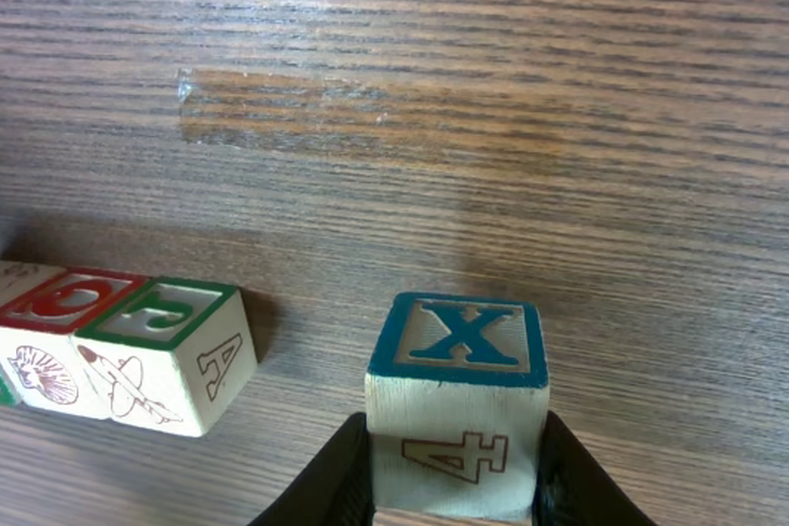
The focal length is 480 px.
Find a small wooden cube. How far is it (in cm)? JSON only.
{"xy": [457, 371], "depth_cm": 7.8}
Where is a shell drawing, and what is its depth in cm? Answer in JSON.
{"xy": [43, 376], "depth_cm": 12.9}
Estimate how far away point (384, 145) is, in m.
0.11
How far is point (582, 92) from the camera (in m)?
0.09
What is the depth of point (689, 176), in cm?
9.8
